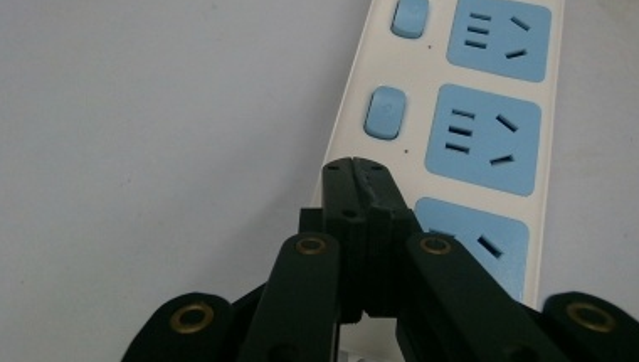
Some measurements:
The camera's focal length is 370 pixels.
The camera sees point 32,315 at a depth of 5 in.
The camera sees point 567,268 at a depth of 5 in.
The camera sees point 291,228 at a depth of 6 in.
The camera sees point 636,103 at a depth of 6 in.
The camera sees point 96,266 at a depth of 5 in.
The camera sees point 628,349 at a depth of 2 in.
